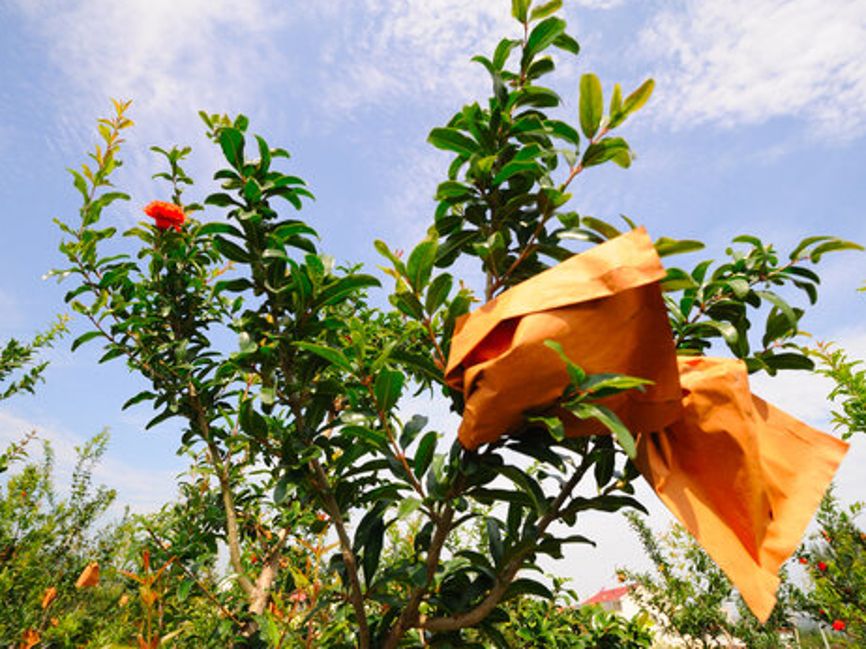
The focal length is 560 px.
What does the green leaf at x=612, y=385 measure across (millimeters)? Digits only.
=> 15
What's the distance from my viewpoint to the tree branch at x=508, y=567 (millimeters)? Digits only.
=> 527
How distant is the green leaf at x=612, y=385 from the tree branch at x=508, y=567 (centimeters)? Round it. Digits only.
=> 23
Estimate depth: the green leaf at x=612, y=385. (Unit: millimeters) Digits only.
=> 405
